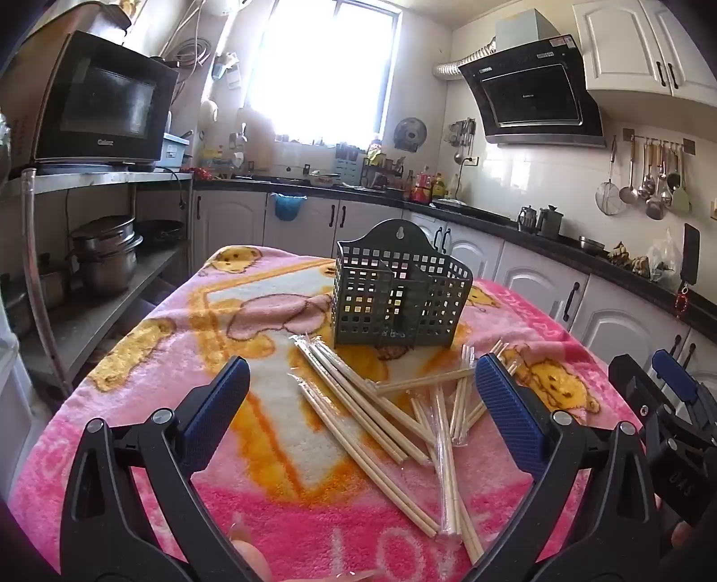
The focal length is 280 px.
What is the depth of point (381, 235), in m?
0.380
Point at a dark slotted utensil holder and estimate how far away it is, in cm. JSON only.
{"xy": [399, 292], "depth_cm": 34.9}
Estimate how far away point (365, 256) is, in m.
0.385
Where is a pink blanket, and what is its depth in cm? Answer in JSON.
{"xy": [280, 476], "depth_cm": 16.2}
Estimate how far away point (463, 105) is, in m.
1.822
